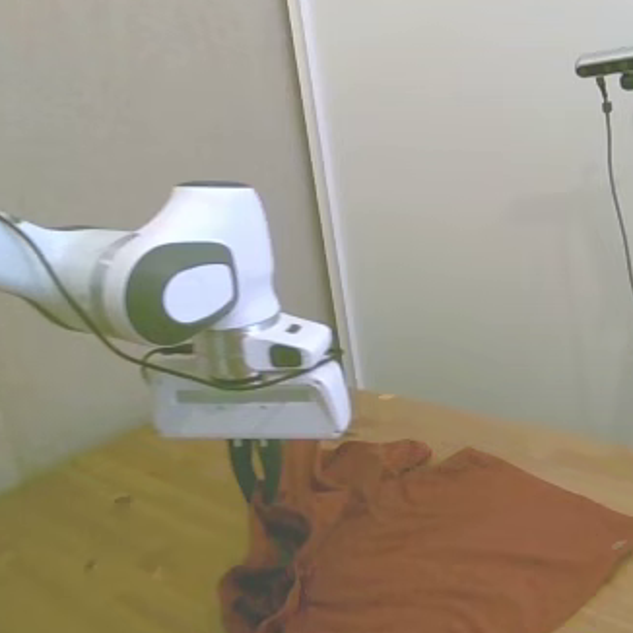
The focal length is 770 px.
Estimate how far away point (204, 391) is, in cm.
76.4
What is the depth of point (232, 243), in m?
0.688
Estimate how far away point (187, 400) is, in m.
0.768
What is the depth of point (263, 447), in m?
0.775
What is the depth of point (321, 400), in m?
0.737
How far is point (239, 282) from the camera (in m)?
0.699
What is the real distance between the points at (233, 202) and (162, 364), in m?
0.198
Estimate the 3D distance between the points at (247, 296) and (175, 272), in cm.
9.8
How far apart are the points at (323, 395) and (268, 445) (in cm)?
9.1
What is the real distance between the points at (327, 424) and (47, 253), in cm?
29.7
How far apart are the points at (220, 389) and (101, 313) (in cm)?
16.2
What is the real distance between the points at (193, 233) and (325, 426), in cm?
22.6
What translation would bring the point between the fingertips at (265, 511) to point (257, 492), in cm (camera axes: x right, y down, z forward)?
-0.6, -2.4, -1.5
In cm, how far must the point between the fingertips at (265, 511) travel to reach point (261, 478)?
4.7
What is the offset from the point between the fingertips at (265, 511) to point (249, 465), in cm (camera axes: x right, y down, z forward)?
-1.2, -5.5, -2.7
